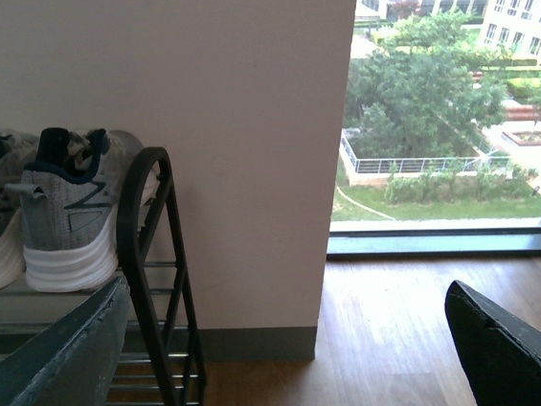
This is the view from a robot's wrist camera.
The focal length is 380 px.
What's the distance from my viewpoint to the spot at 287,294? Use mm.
Its depth is about 687 millimeters.

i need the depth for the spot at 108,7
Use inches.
That's 16.0 inches.

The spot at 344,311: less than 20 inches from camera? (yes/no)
No.

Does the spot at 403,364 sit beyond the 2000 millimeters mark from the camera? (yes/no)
No.

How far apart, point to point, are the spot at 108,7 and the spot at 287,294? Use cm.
My estimate is 51.4 centimeters.

